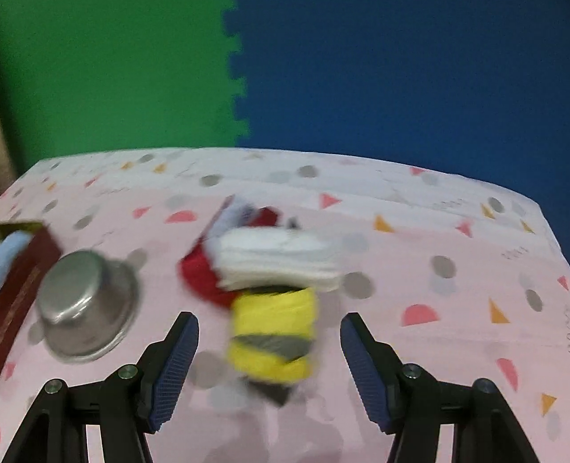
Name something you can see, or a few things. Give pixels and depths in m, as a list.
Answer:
- red cloth (204,278): 0.217 m

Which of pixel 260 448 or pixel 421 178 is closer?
pixel 260 448

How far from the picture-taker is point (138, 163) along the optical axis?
43.2 cm

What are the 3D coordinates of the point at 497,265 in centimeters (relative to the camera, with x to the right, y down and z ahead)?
(25.7, 3.7, 25.6)

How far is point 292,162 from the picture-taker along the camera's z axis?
0.40m

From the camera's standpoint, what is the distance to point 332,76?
0.35 metres

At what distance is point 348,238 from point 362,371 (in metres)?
0.21

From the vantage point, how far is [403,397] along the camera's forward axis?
0.07 metres

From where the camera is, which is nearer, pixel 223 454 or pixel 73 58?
pixel 223 454

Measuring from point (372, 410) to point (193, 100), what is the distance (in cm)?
48.1

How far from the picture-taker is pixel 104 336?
0.19 m

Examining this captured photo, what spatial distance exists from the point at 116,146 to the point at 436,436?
0.64 meters

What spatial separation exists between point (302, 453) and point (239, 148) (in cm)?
44.8

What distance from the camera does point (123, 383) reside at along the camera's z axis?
0.204 feet

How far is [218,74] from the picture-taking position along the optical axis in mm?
380

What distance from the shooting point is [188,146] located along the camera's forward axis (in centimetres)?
47.0

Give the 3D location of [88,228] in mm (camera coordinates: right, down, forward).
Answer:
(-268, -8, 306)

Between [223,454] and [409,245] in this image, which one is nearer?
[223,454]
